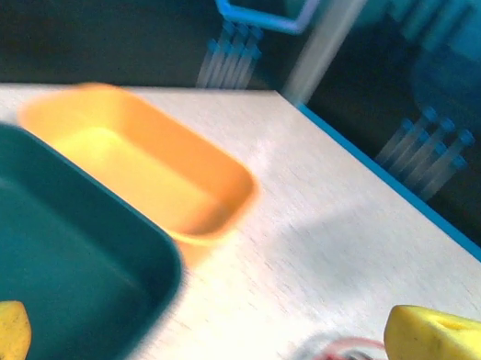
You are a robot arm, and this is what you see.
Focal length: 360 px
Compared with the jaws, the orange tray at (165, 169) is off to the left.
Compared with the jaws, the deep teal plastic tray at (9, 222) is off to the left.
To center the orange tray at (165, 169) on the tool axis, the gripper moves 5.3 cm left and 11.0 cm down.
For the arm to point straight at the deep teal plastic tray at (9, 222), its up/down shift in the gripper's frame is 9.8 cm down.
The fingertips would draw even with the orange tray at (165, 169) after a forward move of 35.5 cm.
